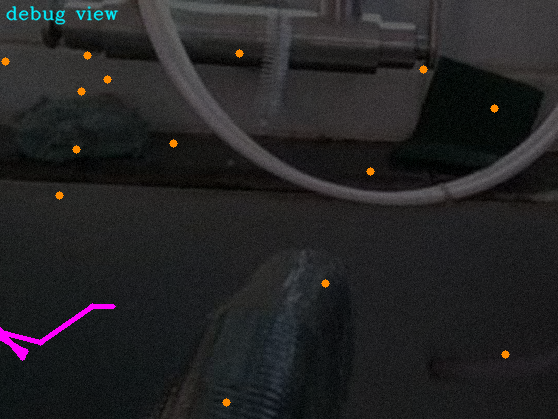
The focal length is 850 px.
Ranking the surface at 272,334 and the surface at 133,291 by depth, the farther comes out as the surface at 133,291.
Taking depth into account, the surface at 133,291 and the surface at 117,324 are 21 mm apart.
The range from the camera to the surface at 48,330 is 443 mm.
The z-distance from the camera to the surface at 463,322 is 429 mm.
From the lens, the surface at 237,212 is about 417 mm away.
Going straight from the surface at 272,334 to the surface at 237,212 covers 343 mm.
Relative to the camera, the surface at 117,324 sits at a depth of 440 mm.
